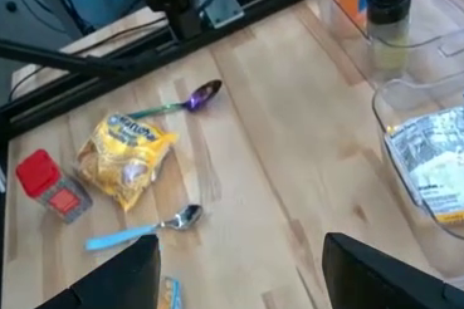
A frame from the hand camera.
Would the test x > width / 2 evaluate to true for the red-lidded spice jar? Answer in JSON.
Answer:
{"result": "no"}
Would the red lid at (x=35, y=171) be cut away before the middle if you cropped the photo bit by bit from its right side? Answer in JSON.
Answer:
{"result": "no"}
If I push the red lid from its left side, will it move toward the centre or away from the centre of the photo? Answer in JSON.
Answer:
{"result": "toward the centre"}
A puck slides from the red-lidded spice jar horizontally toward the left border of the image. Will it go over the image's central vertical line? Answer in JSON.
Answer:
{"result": "no"}
